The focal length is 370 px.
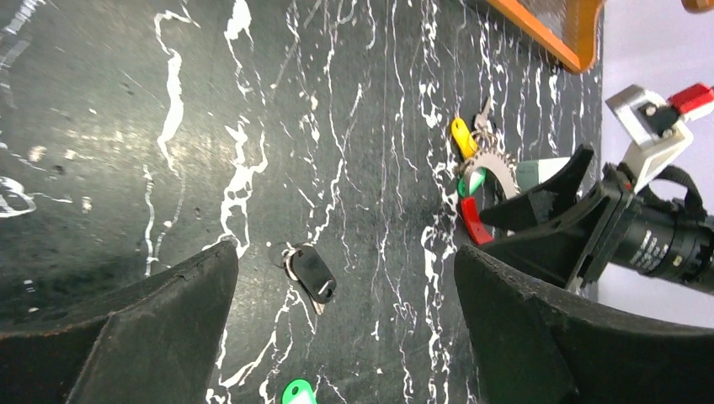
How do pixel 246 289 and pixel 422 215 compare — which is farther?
pixel 422 215

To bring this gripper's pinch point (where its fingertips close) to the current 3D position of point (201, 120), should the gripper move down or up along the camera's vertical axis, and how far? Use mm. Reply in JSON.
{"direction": "up", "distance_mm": 65}

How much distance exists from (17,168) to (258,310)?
0.139 metres

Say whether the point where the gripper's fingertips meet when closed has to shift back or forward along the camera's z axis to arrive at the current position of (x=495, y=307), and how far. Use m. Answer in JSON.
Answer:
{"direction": "back", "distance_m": 0.043}

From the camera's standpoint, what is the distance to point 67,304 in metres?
0.165

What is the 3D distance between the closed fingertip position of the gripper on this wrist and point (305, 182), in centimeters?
10.8

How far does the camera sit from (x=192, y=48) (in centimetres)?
19.8

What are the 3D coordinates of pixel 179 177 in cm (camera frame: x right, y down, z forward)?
(-9.2, -1.5, 19.6)

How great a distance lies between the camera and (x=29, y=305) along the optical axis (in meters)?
0.156

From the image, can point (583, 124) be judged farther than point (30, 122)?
Yes

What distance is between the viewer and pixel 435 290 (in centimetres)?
34.8

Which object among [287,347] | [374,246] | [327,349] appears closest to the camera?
[287,347]

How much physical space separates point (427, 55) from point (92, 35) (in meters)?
0.260

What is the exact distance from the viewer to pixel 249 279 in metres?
0.223

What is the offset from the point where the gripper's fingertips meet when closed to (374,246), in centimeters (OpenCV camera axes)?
(2.2, 1.5, 14.4)

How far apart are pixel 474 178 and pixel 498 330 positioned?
0.290m

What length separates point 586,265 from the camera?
277 mm

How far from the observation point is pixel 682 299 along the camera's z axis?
0.632m

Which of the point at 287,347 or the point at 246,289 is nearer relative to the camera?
the point at 246,289

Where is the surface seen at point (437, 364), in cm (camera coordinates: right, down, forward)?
(8.4, 15.5, 35.1)

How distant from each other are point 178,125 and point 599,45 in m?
0.780

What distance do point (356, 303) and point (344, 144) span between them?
12.2cm

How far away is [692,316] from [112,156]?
0.868 m

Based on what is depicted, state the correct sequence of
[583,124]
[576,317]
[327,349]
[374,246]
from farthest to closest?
[583,124], [374,246], [327,349], [576,317]

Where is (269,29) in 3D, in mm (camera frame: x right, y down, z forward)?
(-51, -112, 229)

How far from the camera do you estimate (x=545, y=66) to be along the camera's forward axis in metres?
0.508

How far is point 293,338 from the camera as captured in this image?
244 mm
